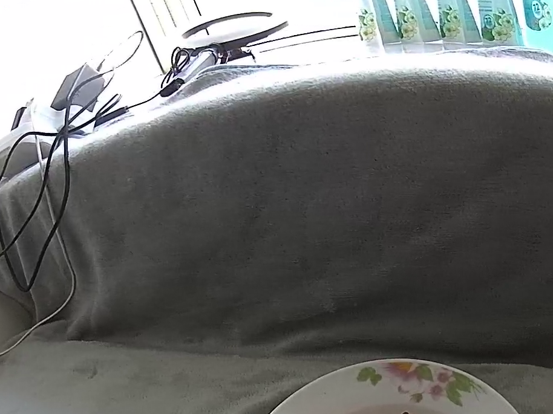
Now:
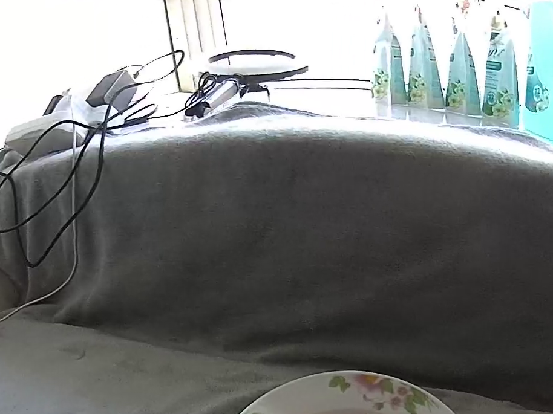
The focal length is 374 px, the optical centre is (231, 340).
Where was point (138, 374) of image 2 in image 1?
[151, 387]
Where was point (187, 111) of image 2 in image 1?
[163, 92]
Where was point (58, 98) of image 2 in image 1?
[22, 110]
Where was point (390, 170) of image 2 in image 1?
[389, 113]
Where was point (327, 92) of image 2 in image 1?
[315, 45]
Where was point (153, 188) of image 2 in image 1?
[126, 186]
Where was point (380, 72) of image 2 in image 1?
[363, 12]
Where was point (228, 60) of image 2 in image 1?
[205, 31]
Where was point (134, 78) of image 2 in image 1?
[96, 70]
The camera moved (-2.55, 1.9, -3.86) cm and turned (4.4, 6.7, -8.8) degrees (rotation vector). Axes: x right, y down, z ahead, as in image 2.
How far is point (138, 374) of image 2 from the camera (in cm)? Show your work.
Same point in image 1: (151, 387)
Lens distortion: small
With the camera's turn undone = (151, 387) rotated by (-4.4, -6.7, 8.8) degrees = (94, 402)
Shift in x = 94 - 138 = -44 px
Pixels from centre = 94 - 231 = -137 px
Depth = (focal length * move right - pixels from centre * move ahead) / shift = (374 * (-2.55) - (-137) * (-3.86)) / (-44) = (-953.7 - 528.82) / (-44) = -1482.52 / (-44) = 33.7 cm
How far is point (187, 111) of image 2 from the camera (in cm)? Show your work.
Same point in image 1: (163, 92)
Lens distortion: too large to triangulate
Depth: about 43.1 cm
